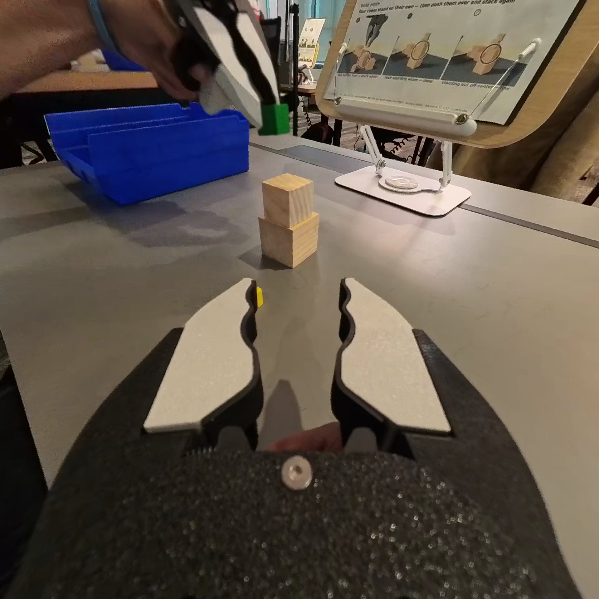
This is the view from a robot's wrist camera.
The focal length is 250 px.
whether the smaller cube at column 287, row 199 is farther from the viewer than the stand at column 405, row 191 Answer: no
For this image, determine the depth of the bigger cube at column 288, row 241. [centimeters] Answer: It's 27.8 centimeters away.
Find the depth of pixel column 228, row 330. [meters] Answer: 0.090 meters from the camera.
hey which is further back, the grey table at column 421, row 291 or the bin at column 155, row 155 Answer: The bin is further.
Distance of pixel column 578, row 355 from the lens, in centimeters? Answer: That's 21.7 centimeters.
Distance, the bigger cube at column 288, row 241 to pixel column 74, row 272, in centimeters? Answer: Somewhere around 24.6 centimeters.
